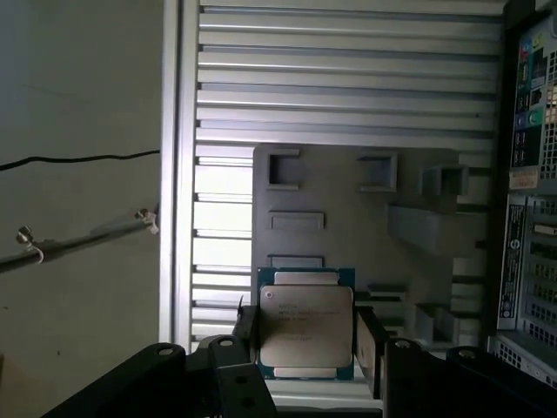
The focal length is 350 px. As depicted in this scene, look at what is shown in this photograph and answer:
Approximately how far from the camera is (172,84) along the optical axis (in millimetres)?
364

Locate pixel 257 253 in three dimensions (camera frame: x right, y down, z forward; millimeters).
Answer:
(-24, 44, 369)

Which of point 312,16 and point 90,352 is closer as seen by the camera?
point 312,16

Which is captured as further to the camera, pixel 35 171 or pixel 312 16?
pixel 35 171

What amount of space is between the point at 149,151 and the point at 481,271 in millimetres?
1114

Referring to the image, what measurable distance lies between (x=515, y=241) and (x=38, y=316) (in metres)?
1.480

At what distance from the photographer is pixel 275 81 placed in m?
0.365

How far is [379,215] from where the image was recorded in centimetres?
36.6

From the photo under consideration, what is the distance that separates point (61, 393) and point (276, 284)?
1.530m

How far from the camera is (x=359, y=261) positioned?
1.213 feet

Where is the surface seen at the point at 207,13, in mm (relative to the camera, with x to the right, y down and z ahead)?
(-77, -213, 364)

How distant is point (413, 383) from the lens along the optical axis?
0.093m

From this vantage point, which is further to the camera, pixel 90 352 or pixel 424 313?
pixel 90 352

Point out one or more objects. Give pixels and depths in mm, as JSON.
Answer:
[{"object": "cpu", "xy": [305, 323], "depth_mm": 157}, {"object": "slatted tabletop", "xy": [348, 86], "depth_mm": 364}]

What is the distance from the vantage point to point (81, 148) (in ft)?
3.979

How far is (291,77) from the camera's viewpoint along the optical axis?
36.5 cm

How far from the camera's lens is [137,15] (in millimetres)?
1179

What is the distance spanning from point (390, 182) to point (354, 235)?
0.071 meters
